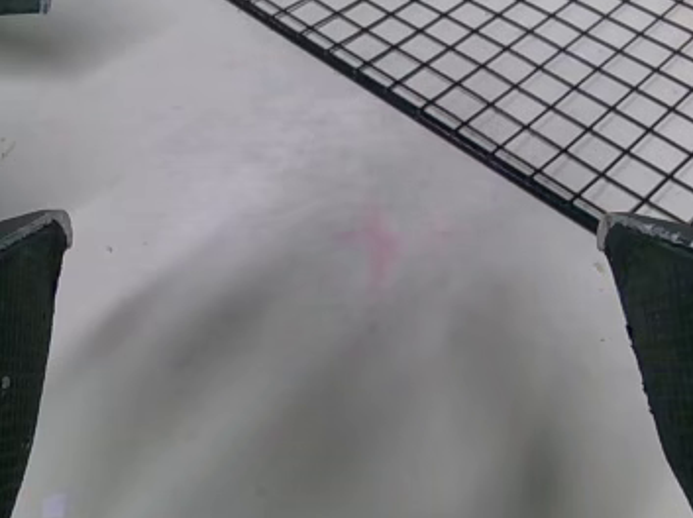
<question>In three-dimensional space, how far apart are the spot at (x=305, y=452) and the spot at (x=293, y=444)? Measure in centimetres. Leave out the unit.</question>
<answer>0.3</answer>
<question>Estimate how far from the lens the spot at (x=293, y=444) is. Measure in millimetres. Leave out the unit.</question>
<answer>167</answer>
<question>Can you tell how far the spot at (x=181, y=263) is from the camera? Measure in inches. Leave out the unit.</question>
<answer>7.6</answer>
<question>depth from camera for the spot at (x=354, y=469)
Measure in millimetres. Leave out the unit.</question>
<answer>164</answer>
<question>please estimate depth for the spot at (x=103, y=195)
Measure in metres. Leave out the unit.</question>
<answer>0.206</answer>
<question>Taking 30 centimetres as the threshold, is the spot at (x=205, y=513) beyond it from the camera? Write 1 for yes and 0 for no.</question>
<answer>0</answer>
